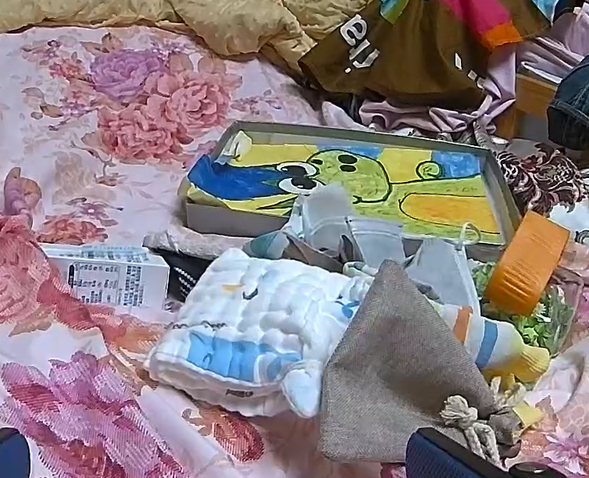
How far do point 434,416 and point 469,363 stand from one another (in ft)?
0.116

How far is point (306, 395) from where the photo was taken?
0.275m

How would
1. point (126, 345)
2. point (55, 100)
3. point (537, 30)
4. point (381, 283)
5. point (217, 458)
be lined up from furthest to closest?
point (537, 30), point (55, 100), point (126, 345), point (381, 283), point (217, 458)

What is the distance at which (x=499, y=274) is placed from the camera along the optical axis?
400 millimetres

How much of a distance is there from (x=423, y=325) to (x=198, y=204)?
0.328 metres

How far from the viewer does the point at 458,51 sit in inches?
33.98

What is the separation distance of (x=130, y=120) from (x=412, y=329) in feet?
2.037

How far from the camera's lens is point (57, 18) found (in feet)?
2.840

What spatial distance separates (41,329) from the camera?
0.296 m

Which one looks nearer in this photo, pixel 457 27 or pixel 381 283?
pixel 381 283

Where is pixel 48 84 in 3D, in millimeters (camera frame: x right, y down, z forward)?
(-351, -233, 783)

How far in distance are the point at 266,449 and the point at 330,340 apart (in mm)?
67

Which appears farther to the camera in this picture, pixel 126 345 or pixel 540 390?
pixel 540 390

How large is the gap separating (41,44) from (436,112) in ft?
2.039

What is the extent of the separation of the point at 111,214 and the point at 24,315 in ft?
0.837

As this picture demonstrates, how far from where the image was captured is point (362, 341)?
0.289 meters

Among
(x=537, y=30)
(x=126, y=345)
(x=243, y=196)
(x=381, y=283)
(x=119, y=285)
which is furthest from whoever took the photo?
(x=537, y=30)

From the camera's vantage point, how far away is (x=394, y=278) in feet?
0.990

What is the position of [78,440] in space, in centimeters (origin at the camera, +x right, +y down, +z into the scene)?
(-10.3, 9.7, 25.7)

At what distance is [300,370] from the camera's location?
28.9cm

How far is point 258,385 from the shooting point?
0.301 meters

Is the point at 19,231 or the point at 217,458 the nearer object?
the point at 217,458

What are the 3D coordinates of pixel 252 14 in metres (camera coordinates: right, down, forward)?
(-0.062, -0.379, 0.934)
